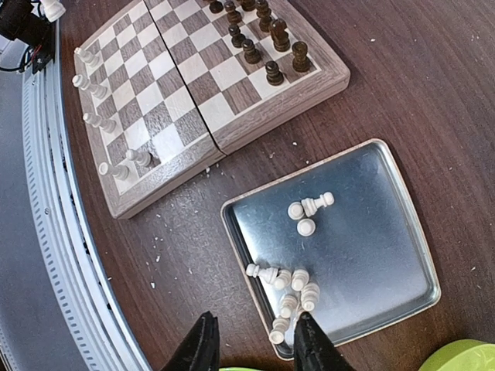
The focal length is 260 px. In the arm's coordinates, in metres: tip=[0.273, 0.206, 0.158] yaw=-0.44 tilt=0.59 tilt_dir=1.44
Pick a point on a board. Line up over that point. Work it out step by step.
Board: at (186, 100)
Going straight down, the gripper lands at: (287, 264)
Gap right in the picture ≈ -0.092 m
Gap up in the picture ≈ 0.160 m
Picture right, in the arm's axes = (cos(yaw), sin(yaw)) = (cos(-0.44), sin(-0.44)) = (0.905, -0.426)
Picture up, in the arm's axes = (-sin(yaw), cos(yaw)) = (0.426, 0.905)
Move = gap right × picture right + gap up × picture up = -0.092 × (0.905, -0.426) + 0.160 × (0.426, 0.905) = (-0.015, 0.184) m
Goal = tip + move = (0.273, 0.206) + (-0.015, 0.184) = (0.258, 0.390) m
Length of the move = √((-0.015)² + 0.184²) = 0.185 m
Lined up to begin with (within 0.02 m)? 0.185 ≥ 0.02, so no
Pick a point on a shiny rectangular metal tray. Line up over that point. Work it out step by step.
Shiny rectangular metal tray: at (366, 255)
Going straight down, the gripper lands at: (287, 264)
Gap right in the picture ≈ 0.075 m
Gap up in the picture ≈ 0.005 m
Picture right, in the arm's axes = (cos(yaw), sin(yaw)) = (cos(-0.44), sin(-0.44)) = (0.905, -0.426)
Picture up, in the arm's axes = (-sin(yaw), cos(yaw)) = (0.426, 0.905)
Move = gap right × picture right + gap up × picture up = 0.075 × (0.905, -0.426) + 0.005 × (0.426, 0.905) = (0.070, -0.027) m
Goal = tip + move = (0.273, 0.206) + (0.070, -0.027) = (0.343, 0.179) m
Length of the move = √(0.070² + (-0.027)²) = 0.075 m
Lined up to begin with (within 0.02 m)? 0.075 ≥ 0.02, so no
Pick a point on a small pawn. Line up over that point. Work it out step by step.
Small pawn: at (234, 31)
Going straight down, the gripper lands at: (287, 264)
Gap right in the picture ≈ -0.035 m
Gap up in the picture ≈ 0.217 m
Picture right, in the arm's axes = (cos(yaw), sin(yaw)) = (cos(-0.44), sin(-0.44)) = (0.905, -0.426)
Picture up, in the arm's axes = (-sin(yaw), cos(yaw)) = (0.426, 0.905)
Move = gap right × picture right + gap up × picture up = -0.035 × (0.905, -0.426) + 0.217 × (0.426, 0.905) = (0.061, 0.211) m
Goal = tip + move = (0.273, 0.206) + (0.061, 0.211) = (0.334, 0.417) m
Length of the move = √(0.061² + 0.211²) = 0.220 m
Lined up to begin with (within 0.02 m)? 0.220 ≥ 0.02, so no
